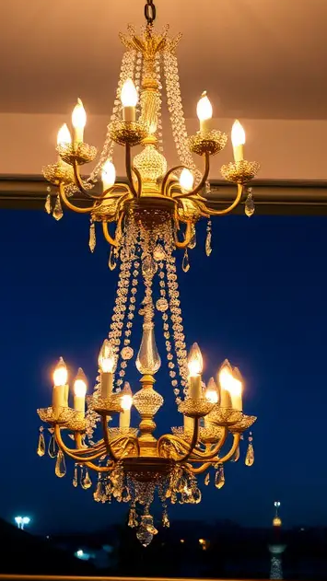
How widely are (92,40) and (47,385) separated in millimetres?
4165

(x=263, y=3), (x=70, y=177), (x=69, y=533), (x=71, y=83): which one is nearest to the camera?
(x=70, y=177)

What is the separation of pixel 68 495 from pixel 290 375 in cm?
194

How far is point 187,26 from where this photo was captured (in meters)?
2.81

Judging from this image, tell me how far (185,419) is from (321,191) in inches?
52.7

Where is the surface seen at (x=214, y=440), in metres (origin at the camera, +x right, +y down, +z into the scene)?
(0.13, 0.40, 2.43)

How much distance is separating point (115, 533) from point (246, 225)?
103 inches

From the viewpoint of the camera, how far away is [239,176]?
7.14 feet

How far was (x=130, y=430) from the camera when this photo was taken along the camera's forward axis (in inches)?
99.9

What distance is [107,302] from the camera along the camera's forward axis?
7187mm

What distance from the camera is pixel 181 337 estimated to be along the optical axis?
2737 millimetres

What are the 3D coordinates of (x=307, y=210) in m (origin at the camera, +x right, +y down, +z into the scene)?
(0.53, -0.30, 3.46)

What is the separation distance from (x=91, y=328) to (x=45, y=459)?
1.06 meters

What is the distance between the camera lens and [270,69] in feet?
9.99

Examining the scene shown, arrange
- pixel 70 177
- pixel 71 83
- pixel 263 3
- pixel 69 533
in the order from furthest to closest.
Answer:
pixel 69 533 > pixel 71 83 > pixel 263 3 > pixel 70 177

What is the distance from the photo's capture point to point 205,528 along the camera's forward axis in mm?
6666

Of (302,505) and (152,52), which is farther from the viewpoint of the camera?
(302,505)

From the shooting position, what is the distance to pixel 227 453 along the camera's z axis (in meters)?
2.48

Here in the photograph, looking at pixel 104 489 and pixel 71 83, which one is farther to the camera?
pixel 71 83

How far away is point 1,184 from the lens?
11.0ft

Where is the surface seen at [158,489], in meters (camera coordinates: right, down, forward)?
(-0.01, 0.56, 2.56)

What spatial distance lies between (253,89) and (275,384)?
4.20m

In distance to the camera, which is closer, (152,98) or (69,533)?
(152,98)
